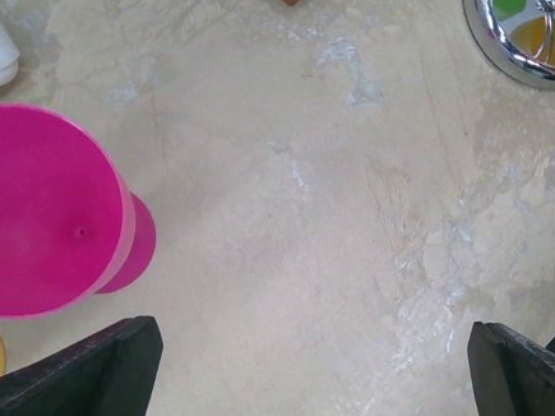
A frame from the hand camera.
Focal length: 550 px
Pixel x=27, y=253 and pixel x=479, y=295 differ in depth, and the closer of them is pixel x=27, y=253.
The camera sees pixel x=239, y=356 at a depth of 389 mm.
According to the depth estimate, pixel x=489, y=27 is 420 mm from the camera.
